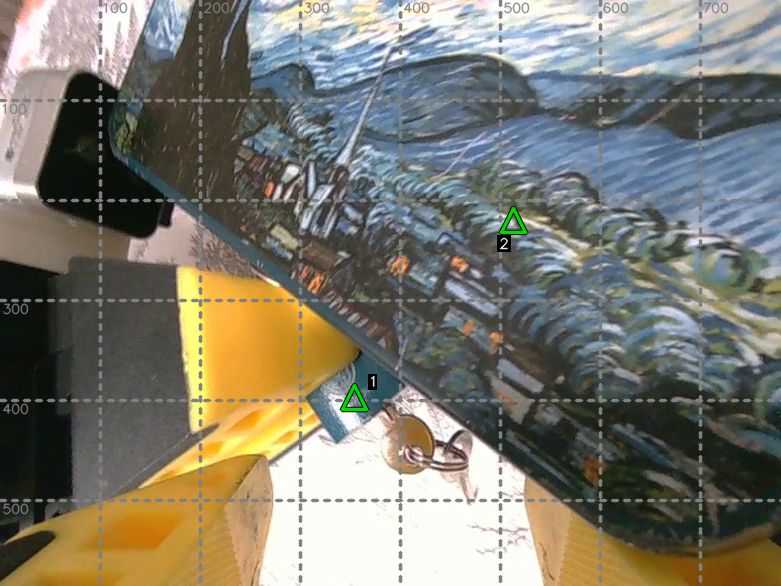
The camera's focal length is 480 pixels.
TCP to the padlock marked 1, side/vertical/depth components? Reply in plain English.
To get to the padlock marked 1: 0.010 metres left, 0.003 metres up and 0.020 metres forward.
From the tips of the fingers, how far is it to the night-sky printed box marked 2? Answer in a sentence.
That's about 0.056 metres.
